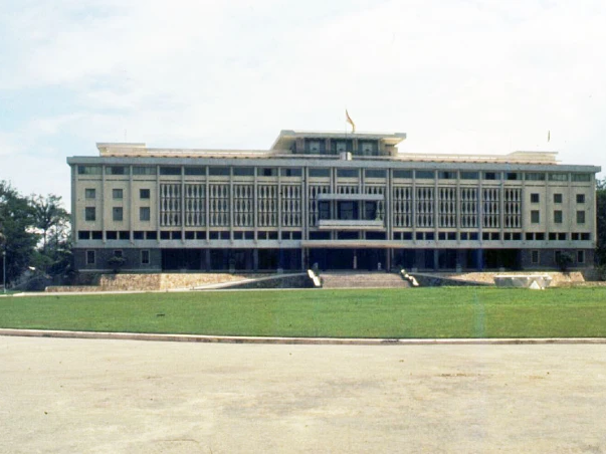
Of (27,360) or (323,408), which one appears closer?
(323,408)

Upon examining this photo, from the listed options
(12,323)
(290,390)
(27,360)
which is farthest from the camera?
(12,323)

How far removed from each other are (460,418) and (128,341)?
12.8 meters

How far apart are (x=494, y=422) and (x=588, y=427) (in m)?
1.04

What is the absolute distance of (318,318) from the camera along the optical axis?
26733mm

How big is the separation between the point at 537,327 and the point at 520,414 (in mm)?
12452

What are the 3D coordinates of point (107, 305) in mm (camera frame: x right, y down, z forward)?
(-9065, 3654, 38806)

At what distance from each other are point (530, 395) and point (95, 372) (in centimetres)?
742

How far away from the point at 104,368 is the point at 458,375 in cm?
635

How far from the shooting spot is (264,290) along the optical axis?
220 feet

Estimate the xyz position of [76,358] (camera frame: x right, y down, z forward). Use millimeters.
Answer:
(-4550, 2642, 16902)

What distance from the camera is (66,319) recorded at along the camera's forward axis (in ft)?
92.4

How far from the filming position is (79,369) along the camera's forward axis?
49.2 ft

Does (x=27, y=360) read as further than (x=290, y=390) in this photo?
Yes

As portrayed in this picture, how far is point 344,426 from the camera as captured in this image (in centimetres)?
952

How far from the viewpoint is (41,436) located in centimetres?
918

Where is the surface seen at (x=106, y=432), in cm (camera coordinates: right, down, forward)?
(-220, 229, 936)

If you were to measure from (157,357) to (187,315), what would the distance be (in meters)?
12.5

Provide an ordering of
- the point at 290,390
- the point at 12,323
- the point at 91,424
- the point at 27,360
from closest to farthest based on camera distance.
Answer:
the point at 91,424 < the point at 290,390 < the point at 27,360 < the point at 12,323

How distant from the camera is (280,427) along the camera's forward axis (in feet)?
31.3

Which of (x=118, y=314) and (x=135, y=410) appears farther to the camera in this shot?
(x=118, y=314)

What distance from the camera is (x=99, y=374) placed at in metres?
14.2

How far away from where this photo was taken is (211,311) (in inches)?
1254
